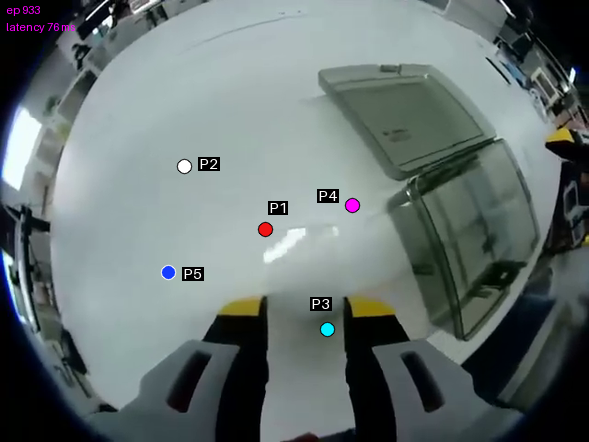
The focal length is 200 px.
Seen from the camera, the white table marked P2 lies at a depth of 15 centimeters.
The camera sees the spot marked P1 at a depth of 14 centimeters.
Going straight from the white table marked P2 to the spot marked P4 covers 15 centimeters.
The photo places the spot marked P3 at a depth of 12 centimeters.
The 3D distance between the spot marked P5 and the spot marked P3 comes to 13 centimeters.
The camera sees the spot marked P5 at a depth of 13 centimeters.
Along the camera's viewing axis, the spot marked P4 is 14 centimeters out.
